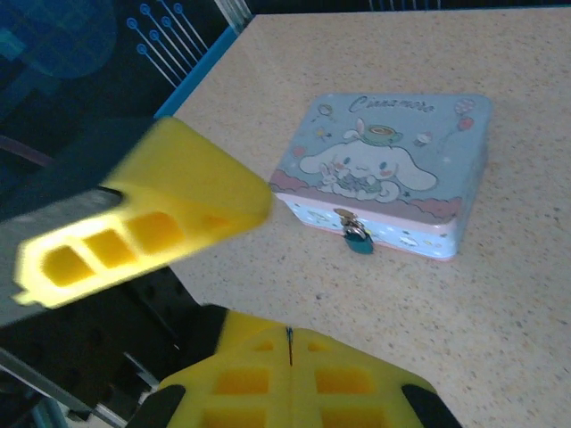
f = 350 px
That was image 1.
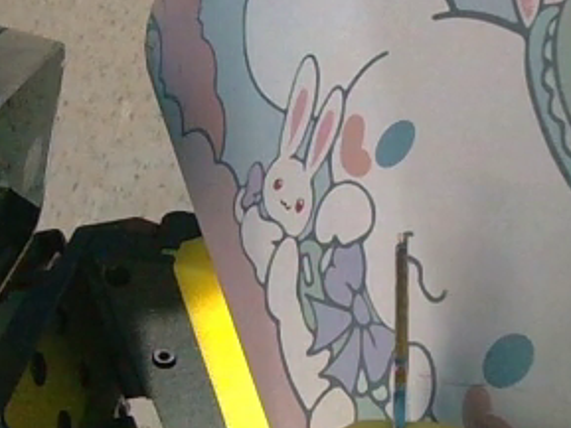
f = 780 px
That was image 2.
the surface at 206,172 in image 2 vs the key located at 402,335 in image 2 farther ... the surface at 206,172 in image 2
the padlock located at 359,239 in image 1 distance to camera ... 328 mm
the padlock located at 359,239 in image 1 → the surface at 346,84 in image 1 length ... 259 mm
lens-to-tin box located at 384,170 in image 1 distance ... 296 mm
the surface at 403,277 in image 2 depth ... 99 mm
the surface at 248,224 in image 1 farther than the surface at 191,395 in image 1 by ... 27 mm
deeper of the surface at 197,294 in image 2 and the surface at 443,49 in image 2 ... the surface at 197,294 in image 2
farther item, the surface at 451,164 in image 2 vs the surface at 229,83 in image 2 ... the surface at 229,83 in image 2
